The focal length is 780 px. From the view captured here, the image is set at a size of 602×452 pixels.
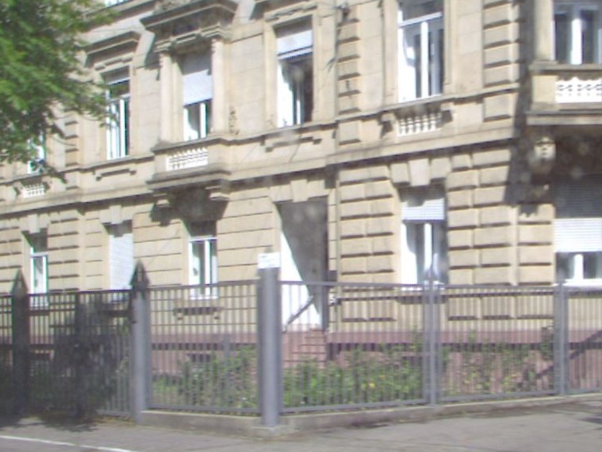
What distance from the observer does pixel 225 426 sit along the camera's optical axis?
1047 cm

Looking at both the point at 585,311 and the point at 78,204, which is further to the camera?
the point at 78,204

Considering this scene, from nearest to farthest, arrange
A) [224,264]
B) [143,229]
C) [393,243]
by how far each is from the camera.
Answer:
1. [393,243]
2. [224,264]
3. [143,229]

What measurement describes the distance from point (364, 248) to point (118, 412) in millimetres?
6359

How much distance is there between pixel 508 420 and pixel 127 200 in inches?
522

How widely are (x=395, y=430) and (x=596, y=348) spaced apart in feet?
18.8

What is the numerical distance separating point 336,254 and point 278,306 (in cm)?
676

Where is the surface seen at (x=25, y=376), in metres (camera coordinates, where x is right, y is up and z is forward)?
(-4.63, -2.46, 13.54)

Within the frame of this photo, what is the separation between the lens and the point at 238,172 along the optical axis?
18.7m

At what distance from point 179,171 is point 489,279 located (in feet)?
27.9

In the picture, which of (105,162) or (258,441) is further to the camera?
(105,162)

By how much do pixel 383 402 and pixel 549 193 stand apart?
4.87 metres

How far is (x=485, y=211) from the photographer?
14.7 metres

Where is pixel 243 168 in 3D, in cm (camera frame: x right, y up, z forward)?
(-130, 127, 1884)

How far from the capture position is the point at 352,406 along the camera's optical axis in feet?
35.4

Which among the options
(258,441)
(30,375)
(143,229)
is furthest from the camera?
(143,229)

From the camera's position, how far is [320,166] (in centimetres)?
1725

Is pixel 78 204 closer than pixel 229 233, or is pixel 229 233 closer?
pixel 229 233

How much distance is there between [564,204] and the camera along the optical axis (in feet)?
47.7

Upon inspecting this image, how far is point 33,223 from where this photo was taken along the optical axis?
2329cm

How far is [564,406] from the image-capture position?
12.2 meters

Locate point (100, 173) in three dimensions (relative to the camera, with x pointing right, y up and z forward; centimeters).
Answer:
(-529, 129, 2192)

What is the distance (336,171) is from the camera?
17214 millimetres
